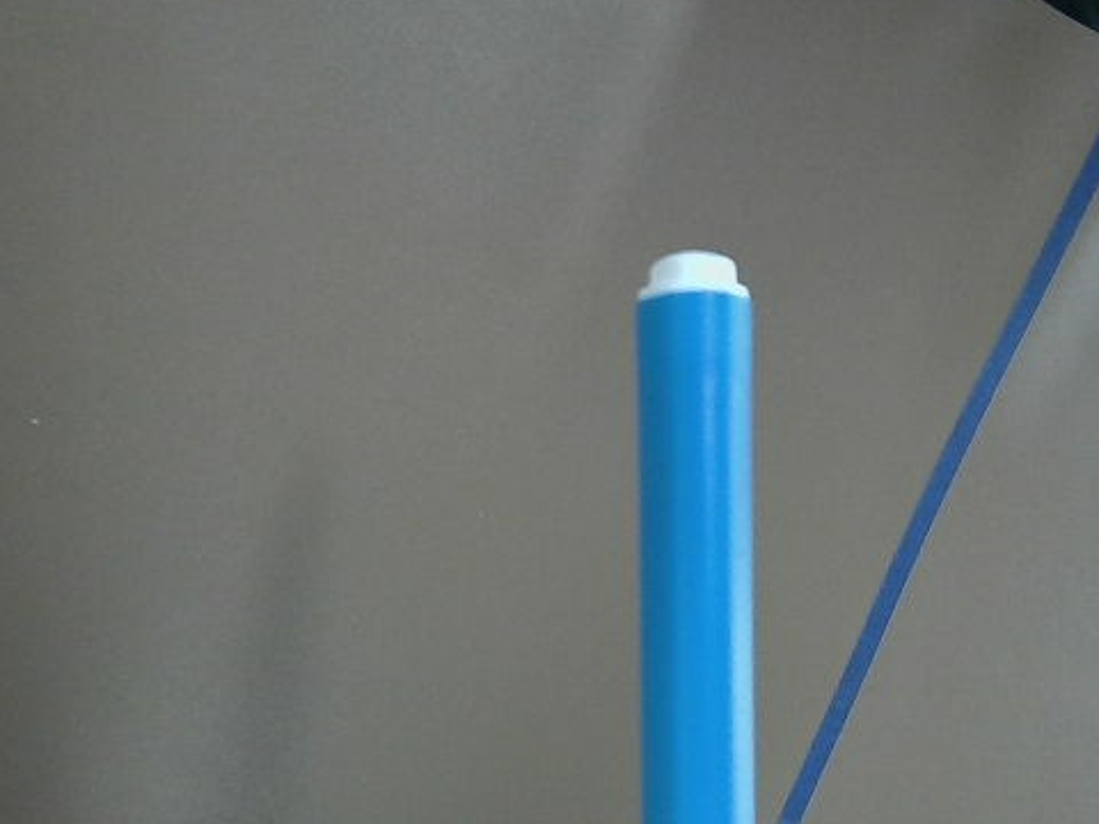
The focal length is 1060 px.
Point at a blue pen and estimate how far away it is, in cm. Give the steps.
Position in the image: (692, 319)
Edge pixels: (643, 641), (751, 640)
Size in the image = √((751 − 643)² + (641 − 640)²) = 108 px
Physical size ≈ 1.3 cm
Distance from the camera = focal length × physical size / size in the image = 1060 × 1.3 / 108 = 12.8 cm
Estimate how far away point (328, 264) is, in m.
0.322
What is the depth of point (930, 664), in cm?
42.5
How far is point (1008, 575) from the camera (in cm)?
42.6
